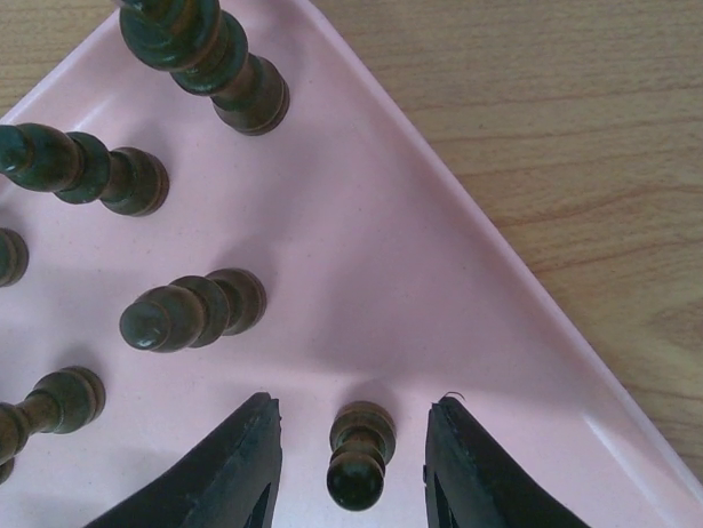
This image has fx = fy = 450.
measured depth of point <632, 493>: 105 mm.
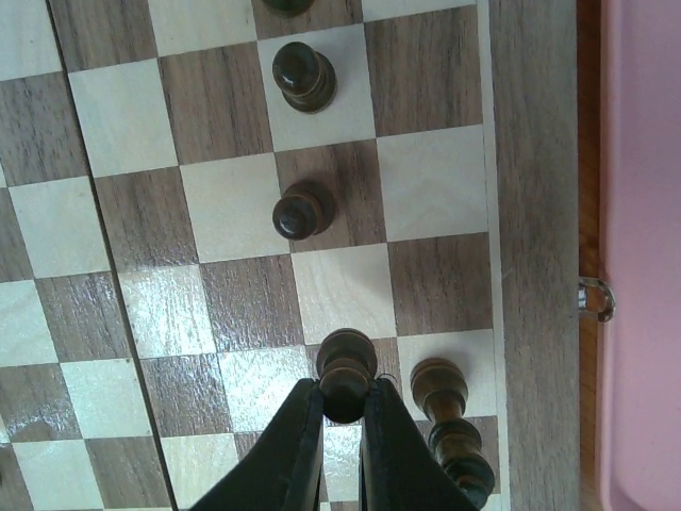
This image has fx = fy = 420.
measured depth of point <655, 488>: 160 mm.
